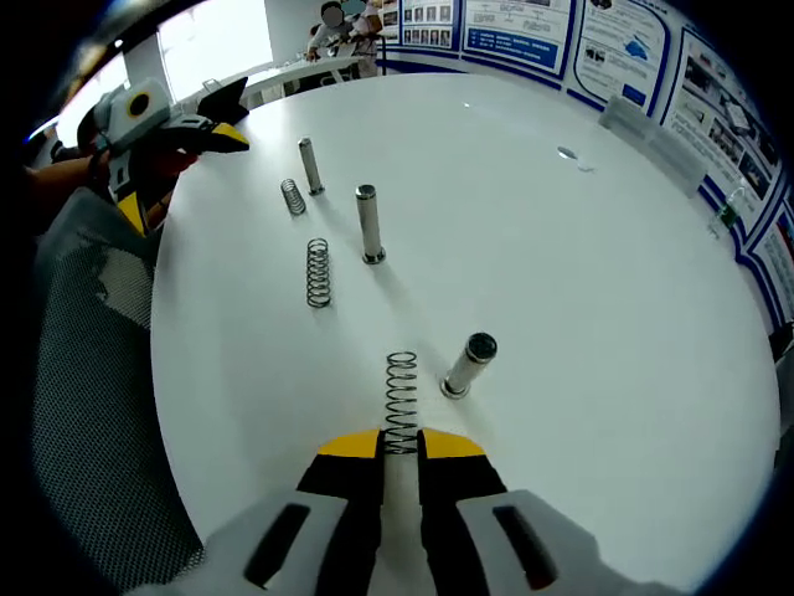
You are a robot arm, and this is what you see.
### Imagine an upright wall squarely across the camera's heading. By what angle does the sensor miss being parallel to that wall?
58 degrees

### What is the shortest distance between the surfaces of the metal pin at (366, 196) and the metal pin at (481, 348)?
9.2 centimeters

